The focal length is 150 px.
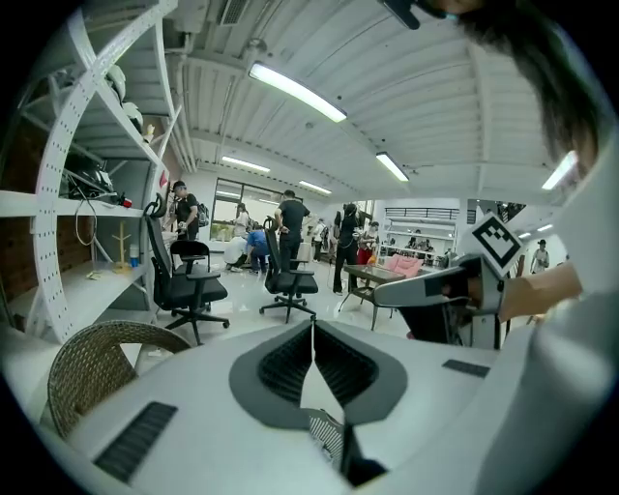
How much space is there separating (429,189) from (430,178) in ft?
2.034

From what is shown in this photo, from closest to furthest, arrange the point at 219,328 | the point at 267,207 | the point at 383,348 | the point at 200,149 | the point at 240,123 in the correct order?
the point at 383,348, the point at 219,328, the point at 240,123, the point at 200,149, the point at 267,207

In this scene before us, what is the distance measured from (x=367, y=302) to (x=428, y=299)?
2.488m

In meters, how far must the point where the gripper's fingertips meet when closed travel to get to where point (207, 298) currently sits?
1.195

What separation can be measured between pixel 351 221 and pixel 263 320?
190.5 cm

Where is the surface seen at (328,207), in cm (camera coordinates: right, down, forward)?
(76.8, -160.7, 552.7)

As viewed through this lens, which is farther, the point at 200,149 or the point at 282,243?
the point at 200,149

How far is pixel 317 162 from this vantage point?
338.9cm

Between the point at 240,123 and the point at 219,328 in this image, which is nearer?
the point at 219,328

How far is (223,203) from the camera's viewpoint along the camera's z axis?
437.6 cm

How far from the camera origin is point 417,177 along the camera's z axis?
2.887 m

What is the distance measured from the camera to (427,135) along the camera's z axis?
158.2cm

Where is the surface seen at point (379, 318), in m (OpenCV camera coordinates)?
(0.962, 0.950, 1.757)

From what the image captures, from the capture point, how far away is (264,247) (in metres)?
2.980

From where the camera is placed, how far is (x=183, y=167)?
3.068 metres

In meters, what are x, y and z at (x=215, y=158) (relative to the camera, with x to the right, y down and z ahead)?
(-2.681, -2.610, 3.382)

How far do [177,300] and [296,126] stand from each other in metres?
2.949

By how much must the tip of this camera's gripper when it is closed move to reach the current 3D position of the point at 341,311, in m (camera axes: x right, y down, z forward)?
(0.449, 0.816, 1.777)

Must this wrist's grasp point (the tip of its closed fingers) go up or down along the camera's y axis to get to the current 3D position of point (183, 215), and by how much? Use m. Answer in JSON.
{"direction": "up", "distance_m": 0.549}

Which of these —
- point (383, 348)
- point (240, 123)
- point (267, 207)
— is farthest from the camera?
point (267, 207)

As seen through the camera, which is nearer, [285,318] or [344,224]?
[285,318]

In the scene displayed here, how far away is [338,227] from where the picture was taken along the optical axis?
251.2cm

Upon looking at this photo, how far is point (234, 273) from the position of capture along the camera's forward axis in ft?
9.238

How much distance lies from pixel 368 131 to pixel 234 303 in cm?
330.4

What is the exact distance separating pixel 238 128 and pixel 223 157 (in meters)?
0.836

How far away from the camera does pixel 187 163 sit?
111.38 inches

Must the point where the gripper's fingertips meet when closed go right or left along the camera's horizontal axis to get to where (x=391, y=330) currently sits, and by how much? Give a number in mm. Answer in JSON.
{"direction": "right", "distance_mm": 987}
